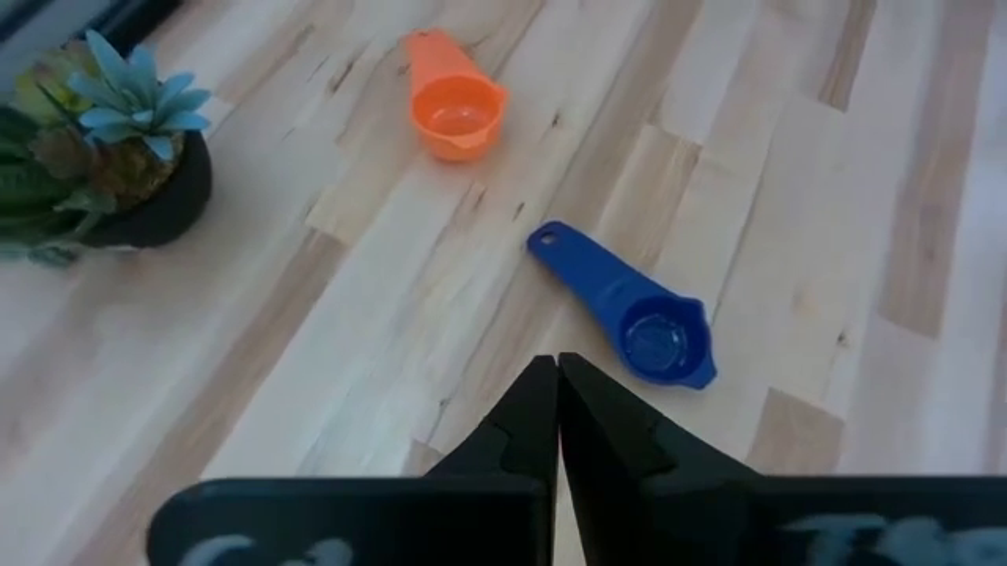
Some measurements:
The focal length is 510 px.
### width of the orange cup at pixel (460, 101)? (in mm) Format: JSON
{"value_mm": 62}

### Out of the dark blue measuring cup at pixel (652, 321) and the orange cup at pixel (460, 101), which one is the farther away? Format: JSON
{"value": "orange cup"}

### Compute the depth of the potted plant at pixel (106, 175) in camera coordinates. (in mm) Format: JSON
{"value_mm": 234}

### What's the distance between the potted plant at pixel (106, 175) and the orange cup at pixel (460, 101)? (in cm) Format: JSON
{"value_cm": 20.6}

